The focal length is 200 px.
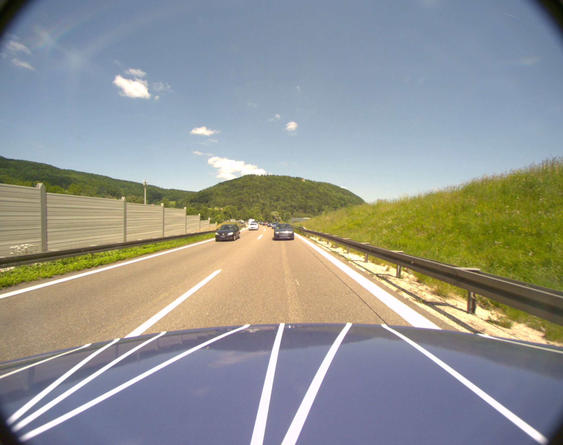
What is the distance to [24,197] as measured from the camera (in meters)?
7.20

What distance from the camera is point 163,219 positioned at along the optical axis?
625 inches

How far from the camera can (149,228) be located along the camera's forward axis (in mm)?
14090

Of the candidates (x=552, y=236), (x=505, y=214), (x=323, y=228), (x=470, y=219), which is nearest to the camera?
(x=552, y=236)

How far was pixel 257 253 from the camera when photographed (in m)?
10.5

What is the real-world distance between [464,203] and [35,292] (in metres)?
16.4

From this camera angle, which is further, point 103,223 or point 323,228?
point 323,228

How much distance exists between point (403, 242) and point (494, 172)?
7676mm

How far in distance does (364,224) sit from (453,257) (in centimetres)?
1155

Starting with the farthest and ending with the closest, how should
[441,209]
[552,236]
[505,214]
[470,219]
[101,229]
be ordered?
1. [441,209]
2. [101,229]
3. [470,219]
4. [505,214]
5. [552,236]

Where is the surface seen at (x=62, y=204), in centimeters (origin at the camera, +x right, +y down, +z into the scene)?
(-944, -89, 849)

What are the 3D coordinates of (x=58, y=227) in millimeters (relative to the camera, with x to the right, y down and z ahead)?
(-9454, 103, 8323)

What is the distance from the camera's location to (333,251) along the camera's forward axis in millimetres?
10622

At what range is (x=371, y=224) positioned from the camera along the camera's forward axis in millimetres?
16594

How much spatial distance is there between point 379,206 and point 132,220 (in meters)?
22.2

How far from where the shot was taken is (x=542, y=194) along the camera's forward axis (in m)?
6.94

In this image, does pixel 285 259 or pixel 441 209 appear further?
pixel 441 209

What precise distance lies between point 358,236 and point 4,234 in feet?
52.2

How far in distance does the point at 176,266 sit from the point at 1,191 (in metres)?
6.02

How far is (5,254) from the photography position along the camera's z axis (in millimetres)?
6751

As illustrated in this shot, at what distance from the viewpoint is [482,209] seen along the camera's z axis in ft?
28.6

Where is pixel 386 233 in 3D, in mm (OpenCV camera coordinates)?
(6310, 543, 12057)

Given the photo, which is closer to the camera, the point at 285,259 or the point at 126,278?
the point at 126,278
